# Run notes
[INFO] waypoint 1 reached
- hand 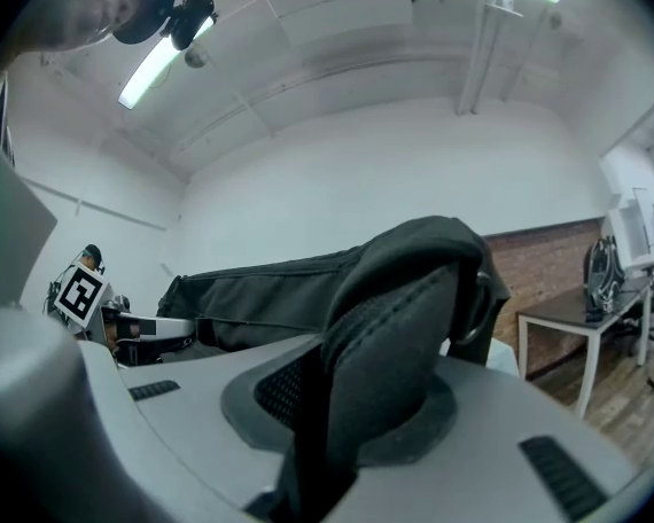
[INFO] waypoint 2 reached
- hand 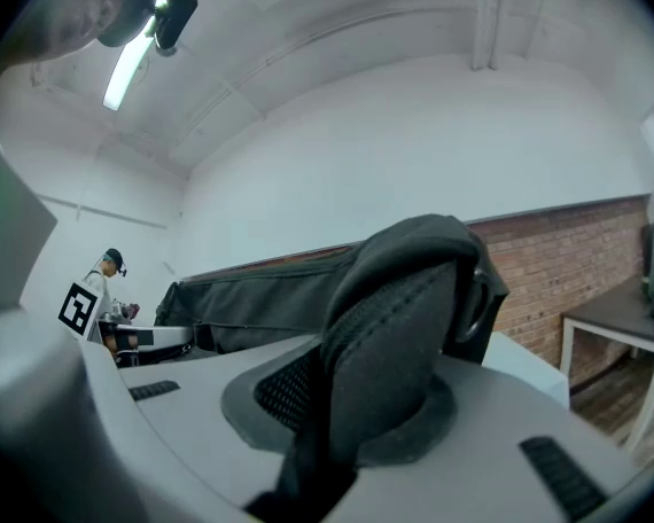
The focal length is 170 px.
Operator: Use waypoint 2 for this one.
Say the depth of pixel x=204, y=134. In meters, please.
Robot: ~1.59 metres.
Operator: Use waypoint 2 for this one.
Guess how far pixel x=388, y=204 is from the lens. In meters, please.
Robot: ~0.93 metres.
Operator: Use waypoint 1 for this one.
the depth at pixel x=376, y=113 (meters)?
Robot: ~1.37 metres.
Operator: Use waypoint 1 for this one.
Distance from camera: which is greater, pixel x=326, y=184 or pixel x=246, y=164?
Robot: Pixel x=246, y=164.
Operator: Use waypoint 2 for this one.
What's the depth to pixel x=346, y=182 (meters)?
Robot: ~1.05 metres.
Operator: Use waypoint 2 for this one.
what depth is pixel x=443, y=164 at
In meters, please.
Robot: ~0.80 metres.
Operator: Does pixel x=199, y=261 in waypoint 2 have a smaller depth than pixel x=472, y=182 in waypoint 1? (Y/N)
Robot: N.
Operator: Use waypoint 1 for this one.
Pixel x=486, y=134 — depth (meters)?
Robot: ~1.01 metres.
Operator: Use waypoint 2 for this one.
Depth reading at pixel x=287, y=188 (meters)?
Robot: ~1.25 metres.
